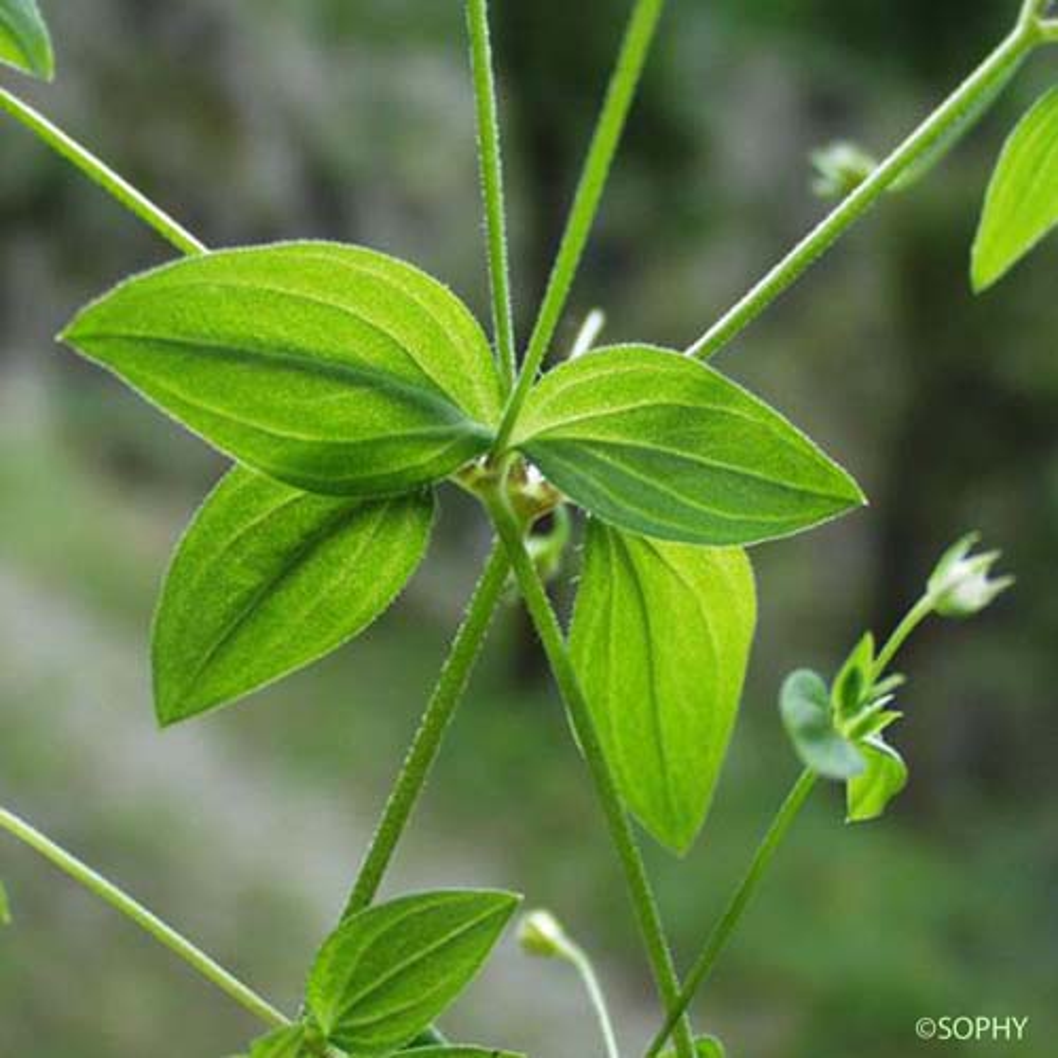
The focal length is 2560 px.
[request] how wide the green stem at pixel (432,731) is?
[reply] 0.1 centimetres
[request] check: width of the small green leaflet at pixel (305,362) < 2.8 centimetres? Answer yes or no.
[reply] Yes
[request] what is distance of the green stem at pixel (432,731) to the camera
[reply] 12.7 centimetres
